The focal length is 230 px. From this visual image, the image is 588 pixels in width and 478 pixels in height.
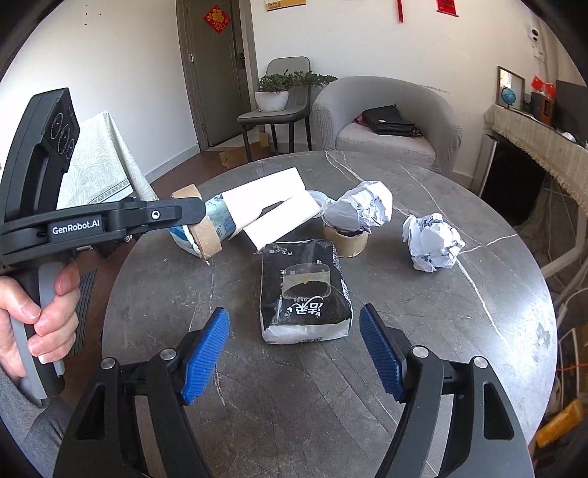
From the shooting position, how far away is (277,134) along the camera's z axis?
1699 millimetres

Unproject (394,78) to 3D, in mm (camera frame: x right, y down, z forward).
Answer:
(659, -1105, 1052)

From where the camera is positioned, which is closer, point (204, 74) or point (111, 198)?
point (111, 198)

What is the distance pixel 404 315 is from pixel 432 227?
0.073 m

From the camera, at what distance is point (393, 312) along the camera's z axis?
145 mm

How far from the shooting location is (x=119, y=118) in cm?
122.6

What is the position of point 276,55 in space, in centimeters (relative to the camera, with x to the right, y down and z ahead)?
(-13.0, -144.5, 123.5)

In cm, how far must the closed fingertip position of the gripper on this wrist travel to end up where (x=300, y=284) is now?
1.5

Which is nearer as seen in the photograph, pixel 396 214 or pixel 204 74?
pixel 396 214

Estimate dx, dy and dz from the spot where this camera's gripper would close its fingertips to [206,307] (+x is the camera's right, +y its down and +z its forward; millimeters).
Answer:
(-68, 9, 31)

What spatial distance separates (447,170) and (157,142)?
2273 mm

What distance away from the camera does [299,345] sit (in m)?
0.135

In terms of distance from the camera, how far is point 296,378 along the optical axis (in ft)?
0.388

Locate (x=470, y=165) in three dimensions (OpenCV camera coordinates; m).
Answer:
(1.259, -0.585, 1.159)

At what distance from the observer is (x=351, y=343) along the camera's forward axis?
132 millimetres

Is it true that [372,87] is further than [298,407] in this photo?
Yes

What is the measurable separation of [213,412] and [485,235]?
0.308 meters

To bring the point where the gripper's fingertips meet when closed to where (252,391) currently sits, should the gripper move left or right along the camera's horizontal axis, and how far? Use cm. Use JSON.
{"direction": "left", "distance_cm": 2.6}

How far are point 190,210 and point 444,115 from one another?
3.635 feet

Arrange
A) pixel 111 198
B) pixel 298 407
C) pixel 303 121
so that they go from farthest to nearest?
pixel 303 121 → pixel 111 198 → pixel 298 407

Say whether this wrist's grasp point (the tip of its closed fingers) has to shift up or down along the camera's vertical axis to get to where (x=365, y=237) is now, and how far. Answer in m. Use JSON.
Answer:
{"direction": "up", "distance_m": 0.045}

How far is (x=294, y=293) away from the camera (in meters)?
0.131

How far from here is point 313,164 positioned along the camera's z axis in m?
0.334

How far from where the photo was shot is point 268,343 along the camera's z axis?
5.39 inches

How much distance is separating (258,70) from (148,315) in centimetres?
190.6

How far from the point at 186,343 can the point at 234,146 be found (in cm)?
240.8

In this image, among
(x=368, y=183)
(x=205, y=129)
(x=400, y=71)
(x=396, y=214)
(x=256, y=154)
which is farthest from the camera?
(x=205, y=129)
